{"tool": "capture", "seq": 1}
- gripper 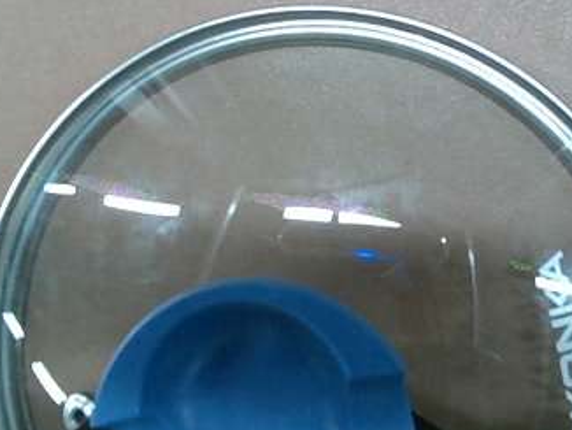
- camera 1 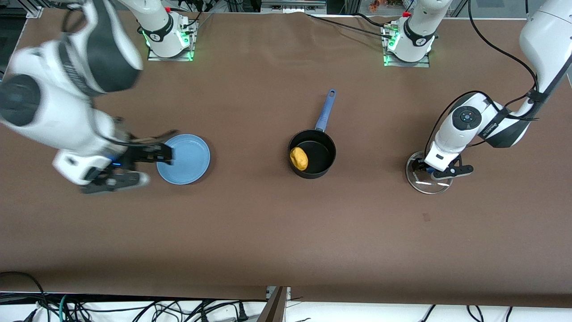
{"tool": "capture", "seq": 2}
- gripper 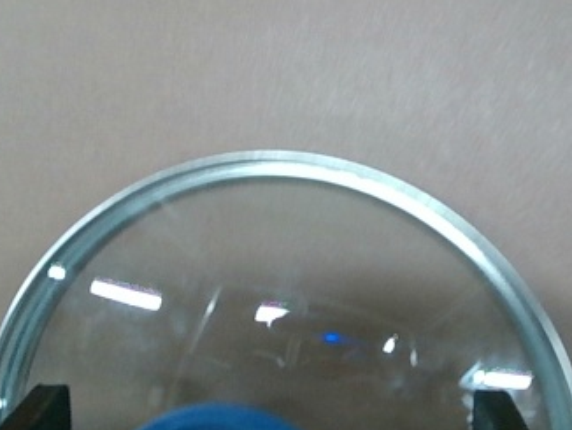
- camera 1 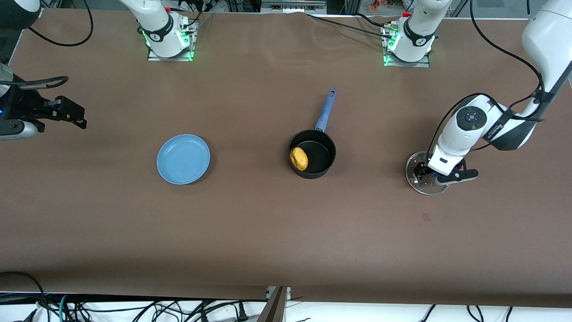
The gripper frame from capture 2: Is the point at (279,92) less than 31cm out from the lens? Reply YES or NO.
YES
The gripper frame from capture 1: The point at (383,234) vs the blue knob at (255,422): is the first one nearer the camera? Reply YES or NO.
NO
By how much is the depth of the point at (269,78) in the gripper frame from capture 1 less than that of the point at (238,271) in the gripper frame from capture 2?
3.6cm
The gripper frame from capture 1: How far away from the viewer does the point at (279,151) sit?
16.6cm
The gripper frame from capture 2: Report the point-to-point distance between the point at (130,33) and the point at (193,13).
2.1cm
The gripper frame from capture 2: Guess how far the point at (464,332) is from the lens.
19.1cm
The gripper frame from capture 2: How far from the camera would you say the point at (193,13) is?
20.2cm
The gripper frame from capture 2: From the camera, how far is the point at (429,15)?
19.0cm
